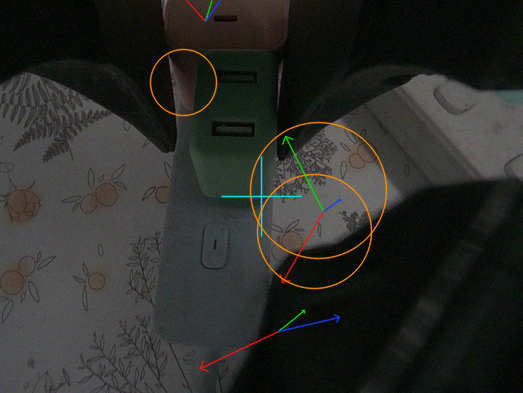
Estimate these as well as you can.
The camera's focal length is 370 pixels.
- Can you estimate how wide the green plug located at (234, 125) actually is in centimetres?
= 2.6
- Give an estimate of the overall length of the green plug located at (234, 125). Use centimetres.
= 5.1
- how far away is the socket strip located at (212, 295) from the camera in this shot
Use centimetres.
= 13.9
